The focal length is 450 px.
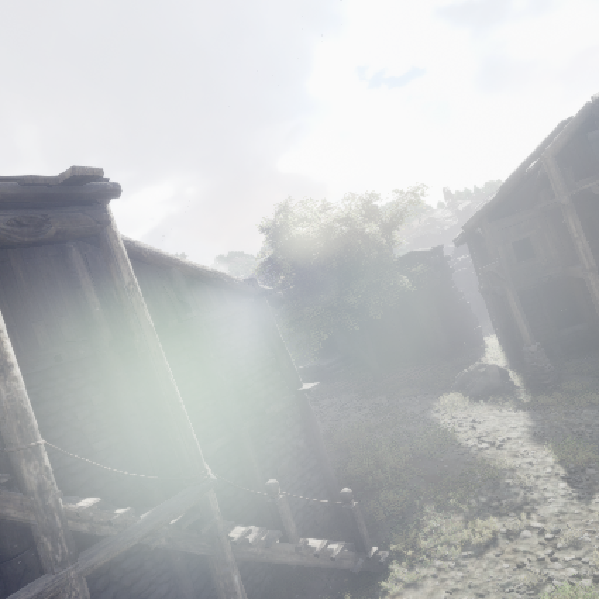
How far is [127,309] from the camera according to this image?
25.3 ft

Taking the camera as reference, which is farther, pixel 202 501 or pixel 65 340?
pixel 65 340

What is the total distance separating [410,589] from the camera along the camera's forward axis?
31.6ft

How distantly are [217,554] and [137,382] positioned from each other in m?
3.85

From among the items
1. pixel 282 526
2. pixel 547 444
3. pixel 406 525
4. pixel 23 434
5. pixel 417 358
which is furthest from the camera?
pixel 417 358

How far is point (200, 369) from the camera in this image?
11.0 m

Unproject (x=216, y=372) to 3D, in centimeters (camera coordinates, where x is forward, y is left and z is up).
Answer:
(1108, 207, -176)

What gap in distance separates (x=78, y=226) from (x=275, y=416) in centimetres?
723

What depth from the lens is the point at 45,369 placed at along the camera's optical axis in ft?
27.8

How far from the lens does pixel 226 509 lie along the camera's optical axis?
1047 centimetres

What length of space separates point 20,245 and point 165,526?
589cm

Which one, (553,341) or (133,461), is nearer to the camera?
(133,461)

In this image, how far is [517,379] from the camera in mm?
18615

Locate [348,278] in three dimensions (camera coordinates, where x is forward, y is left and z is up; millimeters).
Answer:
(24042, -2532, 1187)

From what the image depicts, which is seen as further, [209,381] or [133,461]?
[209,381]

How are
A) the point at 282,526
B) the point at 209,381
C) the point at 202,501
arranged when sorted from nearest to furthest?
the point at 202,501 → the point at 282,526 → the point at 209,381

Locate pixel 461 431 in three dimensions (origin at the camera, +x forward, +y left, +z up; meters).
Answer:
(15.19, -5.16, -4.21)

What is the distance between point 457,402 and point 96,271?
46.9ft

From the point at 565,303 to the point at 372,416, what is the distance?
485 inches

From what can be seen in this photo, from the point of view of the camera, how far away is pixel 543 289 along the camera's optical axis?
71.3 feet

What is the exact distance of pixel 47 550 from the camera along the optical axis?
594 cm

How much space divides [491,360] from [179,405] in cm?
2044

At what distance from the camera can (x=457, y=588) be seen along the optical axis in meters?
9.27
